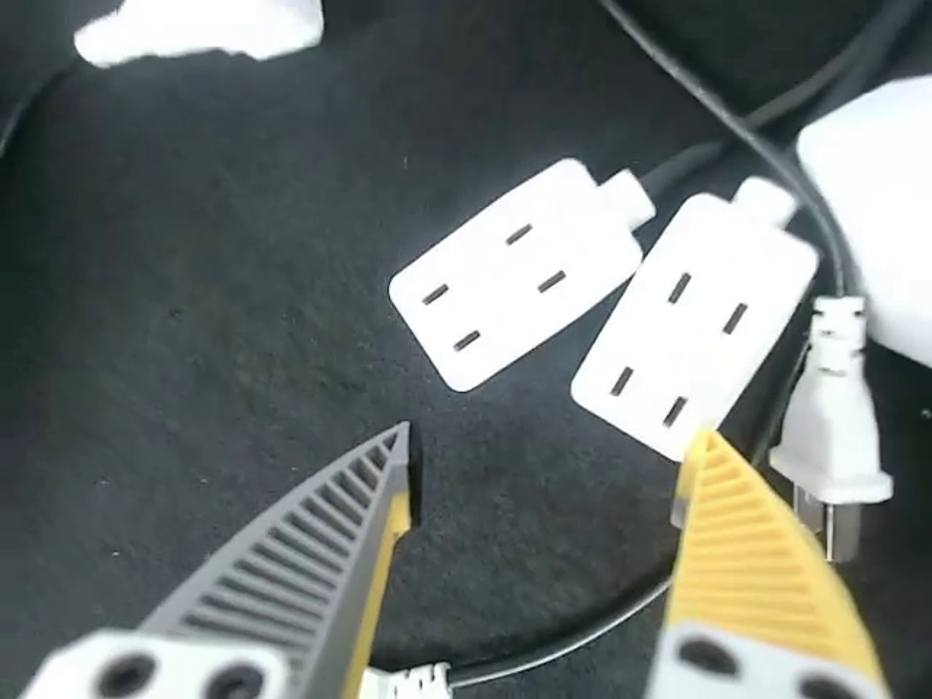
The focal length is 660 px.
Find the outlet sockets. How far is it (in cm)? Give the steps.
Position in the image: (517, 271)
Endpoints: (417, 339), (642, 189)
Size in the image = √((642 - 417)² + (339 - 189)²) = 270 px
Physical size ≈ 5.4 cm
Depth = focal length · physical size / size in the image = 660 · 5.4 / 270 = 13.2 cm
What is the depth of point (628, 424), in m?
0.130
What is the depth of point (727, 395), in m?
0.125
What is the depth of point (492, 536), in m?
0.165
